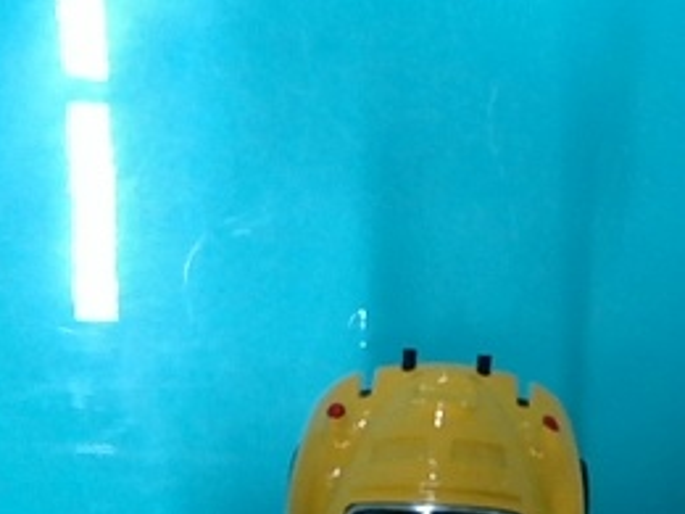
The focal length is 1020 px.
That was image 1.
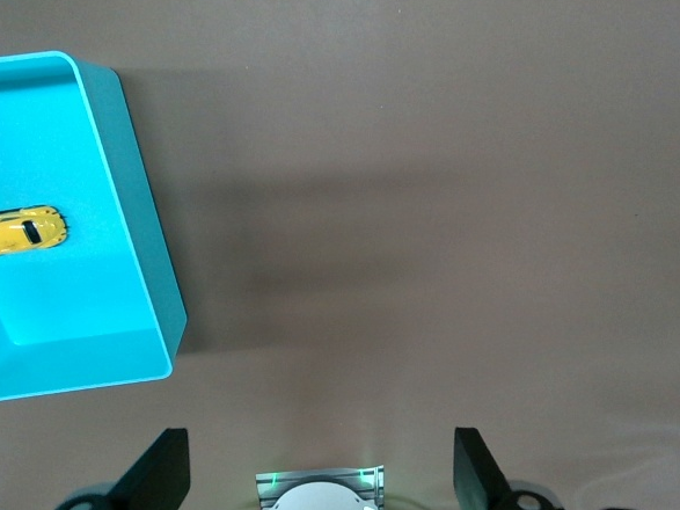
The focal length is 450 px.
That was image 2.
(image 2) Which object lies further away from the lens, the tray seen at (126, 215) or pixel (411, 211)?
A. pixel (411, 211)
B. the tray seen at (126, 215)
A. pixel (411, 211)
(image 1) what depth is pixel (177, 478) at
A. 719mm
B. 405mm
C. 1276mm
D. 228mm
D. 228mm
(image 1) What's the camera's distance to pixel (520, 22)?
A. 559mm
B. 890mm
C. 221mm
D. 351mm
C. 221mm
